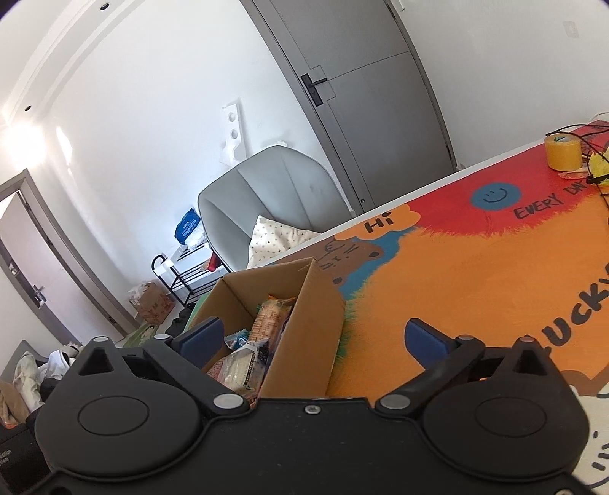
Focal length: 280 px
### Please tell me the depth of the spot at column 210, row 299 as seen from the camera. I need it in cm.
35.6 cm

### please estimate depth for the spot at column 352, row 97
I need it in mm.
1640 mm

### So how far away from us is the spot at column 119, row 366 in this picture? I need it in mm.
62 mm

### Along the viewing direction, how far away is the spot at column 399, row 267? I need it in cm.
38.7 cm

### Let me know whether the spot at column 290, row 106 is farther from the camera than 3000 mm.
no

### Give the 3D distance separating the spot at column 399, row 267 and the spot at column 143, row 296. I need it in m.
2.470 m

